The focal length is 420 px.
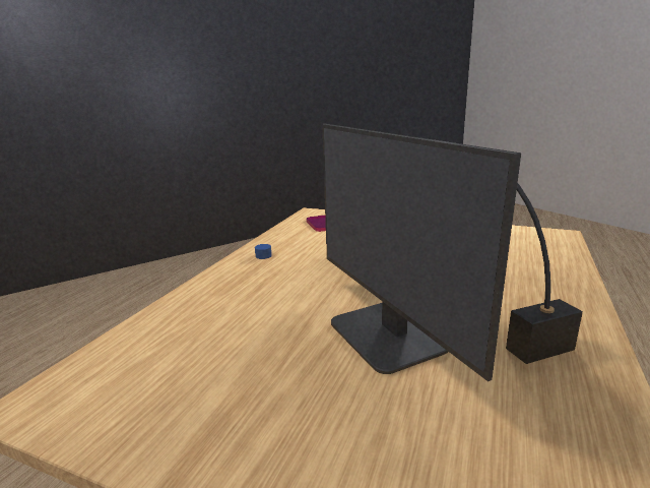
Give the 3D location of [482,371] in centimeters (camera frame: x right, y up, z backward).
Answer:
(23.5, -19.0, -63.3)

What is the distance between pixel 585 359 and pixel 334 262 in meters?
0.55

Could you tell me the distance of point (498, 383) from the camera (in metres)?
0.73

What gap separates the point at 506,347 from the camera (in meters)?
0.82

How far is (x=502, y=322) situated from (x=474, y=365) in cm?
31.0

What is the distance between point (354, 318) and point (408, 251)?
25.0cm

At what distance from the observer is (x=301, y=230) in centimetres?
153.7

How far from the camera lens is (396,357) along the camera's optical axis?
2.613 feet

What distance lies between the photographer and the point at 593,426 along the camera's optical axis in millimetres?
638

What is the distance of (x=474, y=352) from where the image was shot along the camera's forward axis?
0.64 metres

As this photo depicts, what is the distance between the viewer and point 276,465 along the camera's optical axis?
59.2cm

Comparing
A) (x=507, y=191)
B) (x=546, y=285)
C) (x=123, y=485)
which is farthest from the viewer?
(x=546, y=285)

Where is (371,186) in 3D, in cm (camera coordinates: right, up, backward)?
(9.0, 11.1, -82.3)

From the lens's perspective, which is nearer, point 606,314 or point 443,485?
point 443,485

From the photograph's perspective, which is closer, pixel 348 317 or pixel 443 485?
pixel 443 485

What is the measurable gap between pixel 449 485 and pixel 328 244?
0.61 meters

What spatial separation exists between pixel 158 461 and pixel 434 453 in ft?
1.28

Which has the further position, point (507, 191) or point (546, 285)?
point (546, 285)

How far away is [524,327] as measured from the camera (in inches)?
30.25

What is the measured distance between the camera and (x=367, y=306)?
1.00 meters

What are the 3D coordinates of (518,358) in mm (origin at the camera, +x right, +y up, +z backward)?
(363, -215, -798)

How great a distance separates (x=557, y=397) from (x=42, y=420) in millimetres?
840

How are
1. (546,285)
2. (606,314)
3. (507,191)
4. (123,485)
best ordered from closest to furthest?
1. (507,191)
2. (123,485)
3. (546,285)
4. (606,314)
